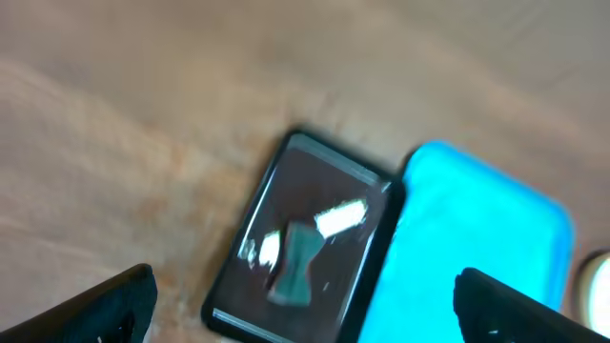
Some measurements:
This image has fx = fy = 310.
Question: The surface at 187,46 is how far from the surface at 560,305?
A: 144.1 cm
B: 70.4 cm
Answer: B

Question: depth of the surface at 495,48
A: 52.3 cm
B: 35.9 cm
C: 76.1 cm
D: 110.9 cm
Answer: A

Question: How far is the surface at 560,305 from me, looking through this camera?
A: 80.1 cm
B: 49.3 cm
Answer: B

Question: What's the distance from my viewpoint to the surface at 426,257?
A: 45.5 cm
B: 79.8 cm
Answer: A

